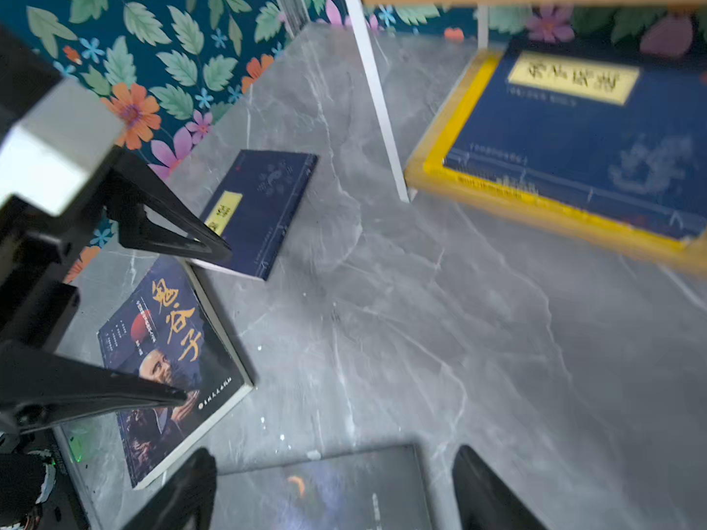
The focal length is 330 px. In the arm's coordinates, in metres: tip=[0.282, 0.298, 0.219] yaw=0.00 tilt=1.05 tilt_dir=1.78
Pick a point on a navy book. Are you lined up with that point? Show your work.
Navy book: pixel (251, 206)
Going straight down, the gripper lands at: (412, 478)
Offset right in the picture ≈ -0.175 m
Offset up in the picture ≈ 0.305 m
Picture right, in the arm's axes = (cos(yaw), sin(yaw)) = (cos(0.00), sin(0.00)) = (1.000, 0.000)
Picture up, in the arm's axes = (-sin(yaw), cos(yaw)) = (0.000, 1.000)
Move = offset right * picture right + offset up * picture up = -0.175 * (1.000, 0.000) + 0.305 * (0.000, 1.000) = (-0.175, 0.305) m
New position = tip + move = (0.282, 0.298) + (-0.175, 0.305) = (0.107, 0.603) m
Length of the move = sqrt((-0.175)^2 + 0.305^2) = 0.352 m
Lined up (within 0.02 m)? 0.352 >= 0.02, so no
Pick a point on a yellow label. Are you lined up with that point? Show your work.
Yellow label: pixel (599, 81)
Going straight down, the gripper lands at: (412, 478)
Offset right in the picture ≈ 0.196 m
Offset up in the picture ≈ 0.261 m
Picture right, in the arm's axes = (cos(yaw), sin(yaw)) = (cos(0.00), sin(0.00)) = (1.000, 0.000)
Picture up, in the arm's axes = (-sin(yaw), cos(yaw)) = (0.000, 1.000)
Move = offset right * picture right + offset up * picture up = 0.196 * (1.000, 0.000) + 0.261 * (0.000, 1.000) = (0.196, 0.261) m
New position = tip + move = (0.282, 0.298) + (0.196, 0.261) = (0.478, 0.559) m
Length of the move = sqrt(0.196^2 + 0.261^2) = 0.326 m
Lined up (within 0.02 m)? 0.326 >= 0.02, so no
